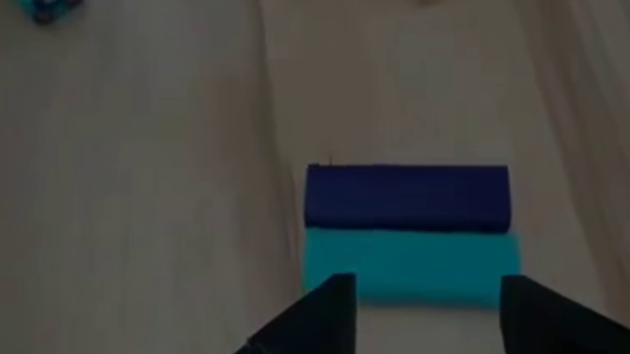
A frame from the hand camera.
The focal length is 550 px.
The photo places the spot at pixel (286,106) at a depth of 23.9cm.
Of the spot at pixel (483,51) and the spot at pixel (496,223), nearest the camera position is the spot at pixel (496,223).
The camera is separated from the spot at pixel (267,57) by 25.1cm.
distance from the spot at pixel (108,322) to the spot at pixel (383,197) is roughly 11.3cm
Looking through the camera, the spot at pixel (108,322) is about 21.1cm away.
The distance between the camera and the spot at pixel (388,245) comes out to 19.5cm.
